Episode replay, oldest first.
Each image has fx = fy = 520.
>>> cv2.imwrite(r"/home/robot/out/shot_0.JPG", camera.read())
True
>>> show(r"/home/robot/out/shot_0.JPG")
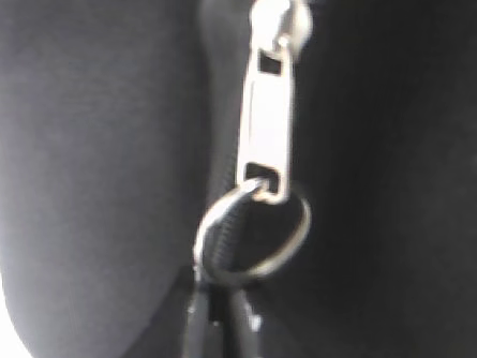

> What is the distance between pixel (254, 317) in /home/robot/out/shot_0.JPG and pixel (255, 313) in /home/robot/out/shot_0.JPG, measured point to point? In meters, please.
0.002 m.
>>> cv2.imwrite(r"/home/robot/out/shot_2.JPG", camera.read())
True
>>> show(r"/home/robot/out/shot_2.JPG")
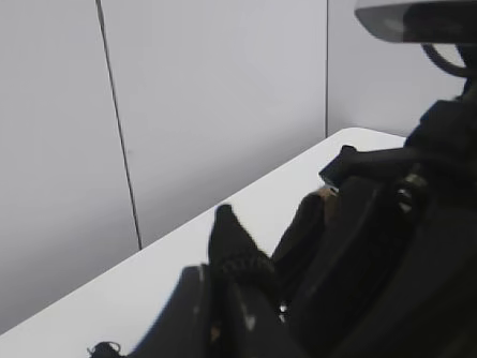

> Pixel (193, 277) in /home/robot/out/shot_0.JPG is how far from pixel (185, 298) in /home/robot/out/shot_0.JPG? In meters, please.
0.010 m.
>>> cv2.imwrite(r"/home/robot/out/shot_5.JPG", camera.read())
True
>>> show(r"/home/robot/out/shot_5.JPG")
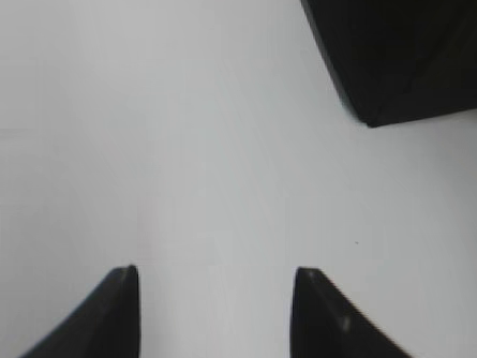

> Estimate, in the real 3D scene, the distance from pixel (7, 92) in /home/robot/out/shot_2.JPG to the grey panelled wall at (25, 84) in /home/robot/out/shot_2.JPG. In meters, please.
0.020 m.
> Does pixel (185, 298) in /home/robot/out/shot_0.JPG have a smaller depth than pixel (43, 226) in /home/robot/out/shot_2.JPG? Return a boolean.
True
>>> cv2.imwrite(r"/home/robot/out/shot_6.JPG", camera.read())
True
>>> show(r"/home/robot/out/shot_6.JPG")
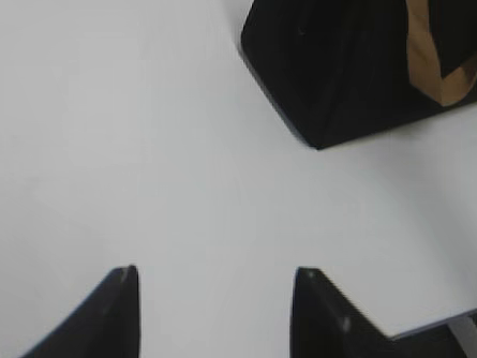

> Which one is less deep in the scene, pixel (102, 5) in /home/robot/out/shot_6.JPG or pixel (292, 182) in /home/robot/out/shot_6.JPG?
Pixel (292, 182) in /home/robot/out/shot_6.JPG.
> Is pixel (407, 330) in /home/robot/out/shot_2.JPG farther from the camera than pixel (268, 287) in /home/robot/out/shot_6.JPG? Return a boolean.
False
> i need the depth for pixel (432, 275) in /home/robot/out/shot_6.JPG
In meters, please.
0.410 m.
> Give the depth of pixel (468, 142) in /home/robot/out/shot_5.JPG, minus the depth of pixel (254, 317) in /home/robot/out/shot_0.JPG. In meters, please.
0.290 m.
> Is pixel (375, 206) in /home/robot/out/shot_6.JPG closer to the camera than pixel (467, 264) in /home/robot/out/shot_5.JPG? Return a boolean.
False
